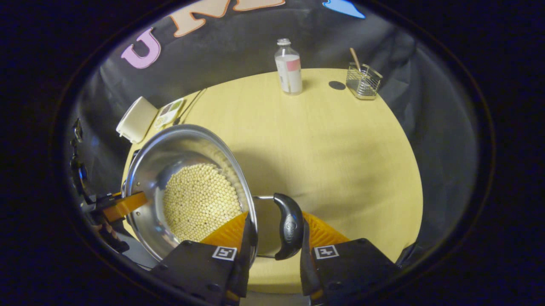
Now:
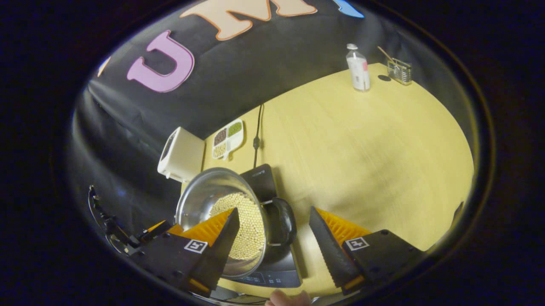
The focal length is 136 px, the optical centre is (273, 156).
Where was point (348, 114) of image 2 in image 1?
[249, 114]
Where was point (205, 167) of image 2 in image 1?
[150, 131]
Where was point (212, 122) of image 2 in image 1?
[166, 97]
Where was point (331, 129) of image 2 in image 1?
[225, 125]
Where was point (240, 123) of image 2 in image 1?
[181, 102]
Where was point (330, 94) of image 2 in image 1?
[255, 91]
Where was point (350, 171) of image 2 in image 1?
hidden
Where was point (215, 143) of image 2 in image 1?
[161, 114]
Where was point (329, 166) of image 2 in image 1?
hidden
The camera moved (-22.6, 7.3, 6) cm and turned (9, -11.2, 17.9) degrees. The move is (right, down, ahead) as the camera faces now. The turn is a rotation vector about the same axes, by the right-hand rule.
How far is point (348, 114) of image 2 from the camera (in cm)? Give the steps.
In image 1: (249, 114)
Lens distortion: too large to triangulate
Depth ≈ 31.6 cm
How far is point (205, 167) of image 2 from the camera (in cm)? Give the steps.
In image 1: (150, 131)
Lens distortion: too large to triangulate
Depth ≈ 48.1 cm
